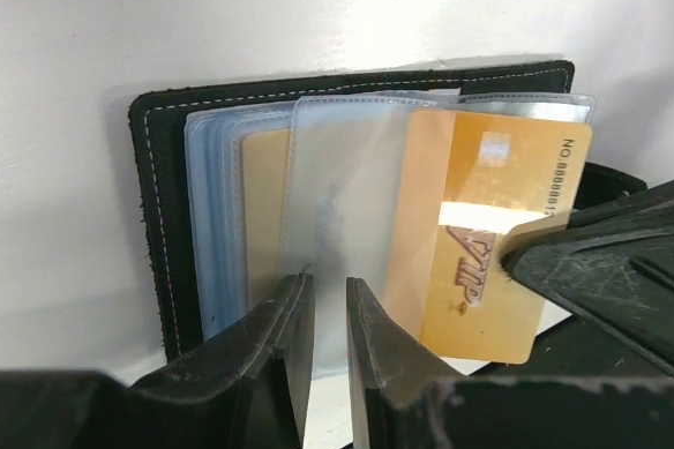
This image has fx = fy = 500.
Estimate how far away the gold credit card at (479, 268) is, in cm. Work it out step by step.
Actual span ≈ 8.3 cm
Opposite edges: (466, 358), (502, 116)
Apparent span = √((502 − 466)² + (358 − 116)²) = 245 px
Depth = focal length × actual span / apparent span = 500 × 8.3 / 245 = 16.9 cm
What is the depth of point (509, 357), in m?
0.17
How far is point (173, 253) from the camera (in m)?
0.14
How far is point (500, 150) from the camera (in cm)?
15.1
